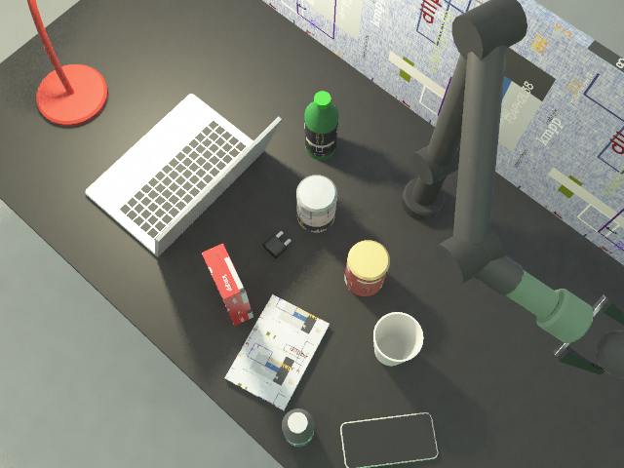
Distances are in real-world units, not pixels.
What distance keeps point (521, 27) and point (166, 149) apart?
76.7 cm

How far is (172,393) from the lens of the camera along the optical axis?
206.8cm

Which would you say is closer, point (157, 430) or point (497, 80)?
point (497, 80)

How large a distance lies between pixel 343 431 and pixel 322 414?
0.155 ft

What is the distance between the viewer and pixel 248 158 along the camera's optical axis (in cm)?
120.2

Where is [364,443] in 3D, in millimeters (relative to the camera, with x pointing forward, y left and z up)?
(1138, -90, -359)

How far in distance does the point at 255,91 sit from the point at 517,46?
1.876 ft

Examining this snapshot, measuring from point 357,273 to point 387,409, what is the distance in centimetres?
24.7

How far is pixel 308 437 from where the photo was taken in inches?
40.89

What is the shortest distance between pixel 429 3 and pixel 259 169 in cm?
45.6

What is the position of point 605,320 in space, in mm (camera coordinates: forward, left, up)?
(1227, -544, -160)

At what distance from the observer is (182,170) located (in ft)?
4.324

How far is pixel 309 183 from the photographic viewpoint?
120.2cm

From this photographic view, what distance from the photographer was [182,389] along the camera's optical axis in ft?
6.798

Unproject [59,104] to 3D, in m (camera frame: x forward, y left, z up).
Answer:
(1.364, 0.519, 0.266)

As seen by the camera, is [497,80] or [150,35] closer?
[497,80]

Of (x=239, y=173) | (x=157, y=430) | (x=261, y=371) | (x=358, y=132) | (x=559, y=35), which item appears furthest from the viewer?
(x=157, y=430)

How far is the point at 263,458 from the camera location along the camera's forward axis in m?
2.000

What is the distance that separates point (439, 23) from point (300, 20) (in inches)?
16.03

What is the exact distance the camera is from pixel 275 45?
4.734 ft

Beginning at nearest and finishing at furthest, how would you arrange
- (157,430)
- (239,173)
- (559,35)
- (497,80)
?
(497,80) < (559,35) < (239,173) < (157,430)

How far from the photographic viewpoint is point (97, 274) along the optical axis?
125.2cm
